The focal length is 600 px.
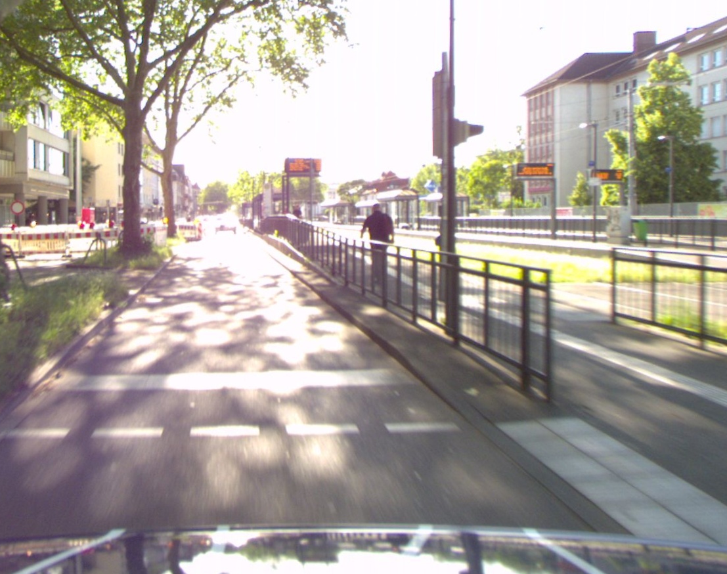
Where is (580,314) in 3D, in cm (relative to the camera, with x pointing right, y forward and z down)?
(293, 980, 35)

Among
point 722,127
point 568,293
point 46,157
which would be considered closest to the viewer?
point 568,293

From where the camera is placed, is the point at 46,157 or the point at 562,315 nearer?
the point at 562,315

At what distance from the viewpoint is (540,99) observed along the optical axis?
268 ft

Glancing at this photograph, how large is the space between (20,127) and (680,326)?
94.2 feet

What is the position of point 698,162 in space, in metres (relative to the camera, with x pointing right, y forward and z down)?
(26.30, 56.71, -10.61)

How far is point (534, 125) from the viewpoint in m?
83.8

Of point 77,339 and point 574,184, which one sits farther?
point 574,184

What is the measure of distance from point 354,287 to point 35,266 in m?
13.4

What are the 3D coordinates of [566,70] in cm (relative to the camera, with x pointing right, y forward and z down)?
(2270, 7674, -2599)

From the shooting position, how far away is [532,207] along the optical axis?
74731 millimetres

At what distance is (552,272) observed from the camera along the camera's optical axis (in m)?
15.8

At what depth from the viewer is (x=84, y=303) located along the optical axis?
8539 mm

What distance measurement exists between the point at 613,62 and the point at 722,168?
2289 cm

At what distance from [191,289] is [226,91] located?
21851 mm

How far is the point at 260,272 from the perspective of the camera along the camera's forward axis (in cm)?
1696

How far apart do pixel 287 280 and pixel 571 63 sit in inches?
2957

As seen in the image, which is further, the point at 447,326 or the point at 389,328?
the point at 389,328

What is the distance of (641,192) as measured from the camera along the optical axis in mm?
56263

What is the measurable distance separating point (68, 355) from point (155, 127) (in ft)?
109

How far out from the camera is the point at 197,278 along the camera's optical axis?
15.8 m

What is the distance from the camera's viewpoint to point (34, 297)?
9278mm

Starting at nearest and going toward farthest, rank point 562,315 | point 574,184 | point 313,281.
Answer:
point 562,315 → point 313,281 → point 574,184
